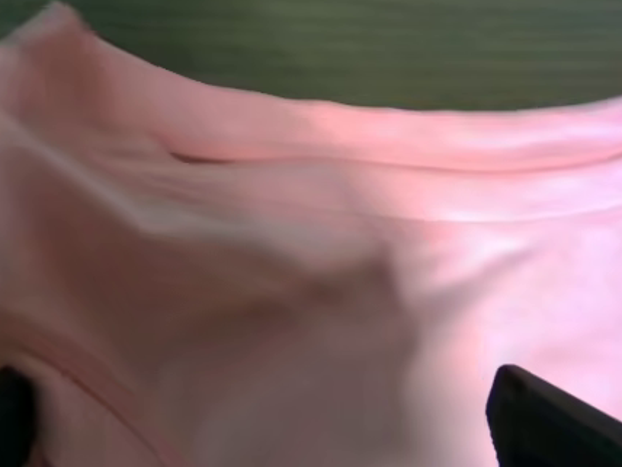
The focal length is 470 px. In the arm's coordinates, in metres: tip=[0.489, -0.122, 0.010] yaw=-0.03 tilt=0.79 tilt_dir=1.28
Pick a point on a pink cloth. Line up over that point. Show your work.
Pink cloth: pixel (259, 271)
Going straight down, the gripper lands at: (230, 387)
Error right in the image ≈ 0.006 m
Error up in the image ≈ 0.027 m
Image right, in the arm's axes = (cos(yaw), sin(yaw)) = (cos(-0.03), sin(-0.03)) = (1.000, -0.030)
Image up, in the arm's axes = (-sin(yaw), cos(yaw)) = (0.030, 1.000)
Move = error right × image right + error up × image up = 0.006 × (1.000, -0.030) + 0.027 × (0.030, 1.000) = (0.007, 0.027) m
Goal = tip + move = (0.489, -0.122) + (0.007, 0.027) = (0.496, -0.095) m
Distance to move = √(0.007² + 0.027²) = 0.028 m
Already lined up (within 0.02 m)? 0.028 ≥ 0.02, so no
